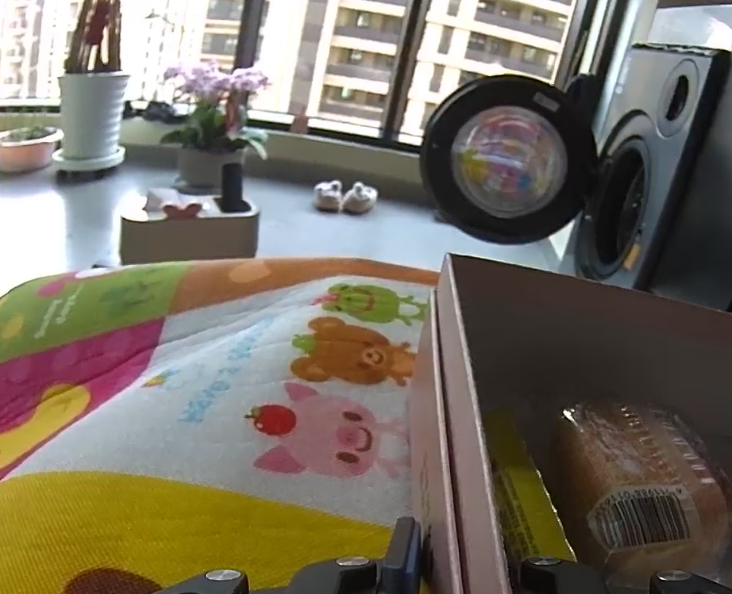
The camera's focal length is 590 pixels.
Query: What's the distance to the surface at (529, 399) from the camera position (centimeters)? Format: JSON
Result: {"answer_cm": 23.8}
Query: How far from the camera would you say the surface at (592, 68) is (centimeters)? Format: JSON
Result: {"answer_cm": 200.2}
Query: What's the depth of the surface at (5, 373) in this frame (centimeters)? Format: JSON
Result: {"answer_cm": 37.8}
